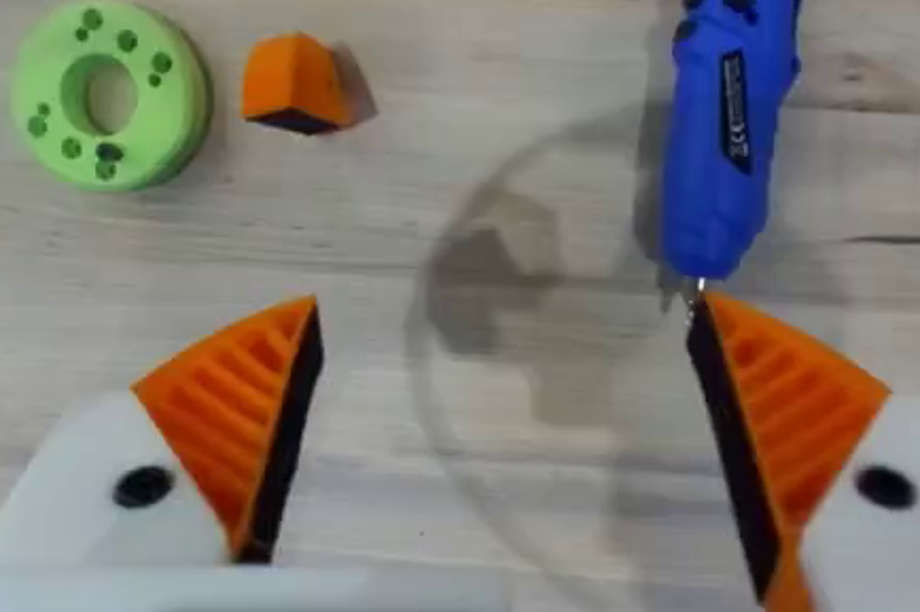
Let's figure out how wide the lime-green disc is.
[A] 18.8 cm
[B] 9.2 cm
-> [B] 9.2 cm
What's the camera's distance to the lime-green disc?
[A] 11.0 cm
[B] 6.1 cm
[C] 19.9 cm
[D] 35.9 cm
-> [D] 35.9 cm
